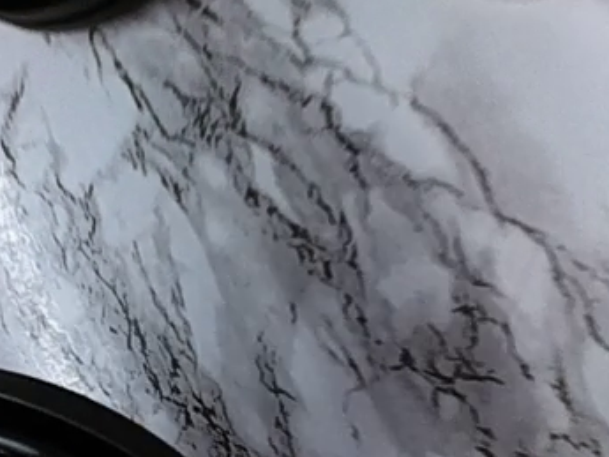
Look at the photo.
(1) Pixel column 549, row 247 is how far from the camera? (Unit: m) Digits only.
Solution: 0.141
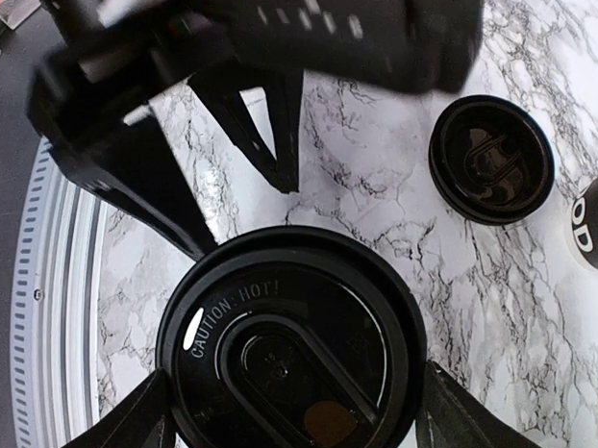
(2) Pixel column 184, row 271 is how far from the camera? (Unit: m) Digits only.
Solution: 0.222
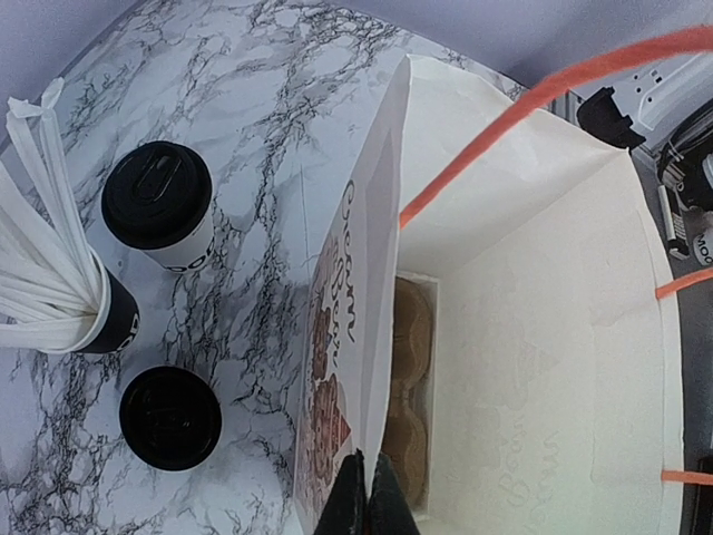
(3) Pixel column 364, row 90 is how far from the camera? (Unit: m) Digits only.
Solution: 0.457
